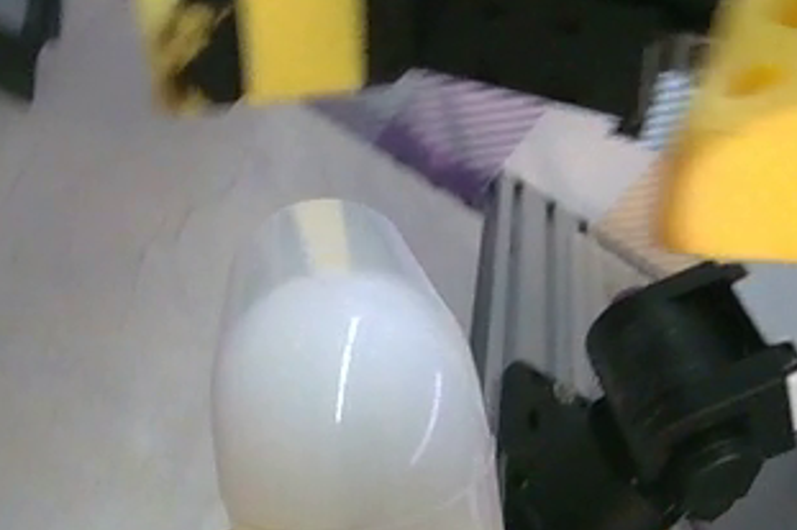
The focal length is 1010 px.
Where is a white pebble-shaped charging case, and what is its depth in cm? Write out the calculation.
Pixel: (349, 462)
Edges: (227, 514), (499, 478)
Apparent span = sqrt((499 - 227)^2 + (514 - 478)^2) = 274 px
Physical span: about 2.0 cm
Depth = focal length * physical span / apparent span = 1010 * 2.0 / 274 = 7.4 cm
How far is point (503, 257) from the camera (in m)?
0.663
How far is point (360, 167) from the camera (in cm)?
64.2
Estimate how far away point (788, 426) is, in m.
0.406
